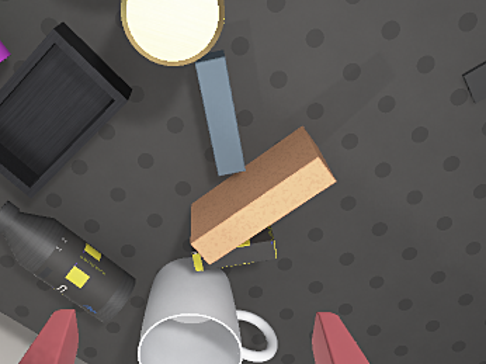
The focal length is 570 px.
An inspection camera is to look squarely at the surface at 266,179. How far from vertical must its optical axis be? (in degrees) 90 degrees
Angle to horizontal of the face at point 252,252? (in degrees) 2 degrees
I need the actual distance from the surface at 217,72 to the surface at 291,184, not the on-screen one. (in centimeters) 11 centimeters
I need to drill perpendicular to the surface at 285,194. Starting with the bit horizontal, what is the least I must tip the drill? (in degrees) 90 degrees
